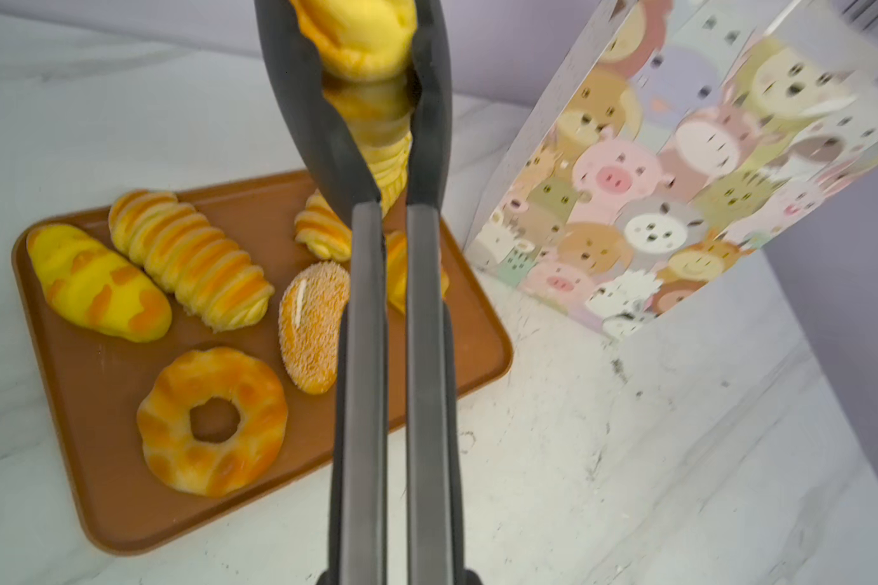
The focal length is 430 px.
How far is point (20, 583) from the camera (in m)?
0.28
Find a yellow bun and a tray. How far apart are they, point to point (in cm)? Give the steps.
Yellow bun: pixel (316, 297), depth: about 34.8 cm
Tray: pixel (100, 371), depth: about 33.0 cm
Gap in the image plane: about 17.1 cm
Depth gap = 34.8 - 33.0 = 1.8 cm
Distance = sqrt(gap in the image plane^2 + depth gap^2) = sqrt(17.1^2 + 1.8^2) = 17.2 cm
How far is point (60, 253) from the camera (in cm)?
32.2
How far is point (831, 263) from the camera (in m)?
0.62
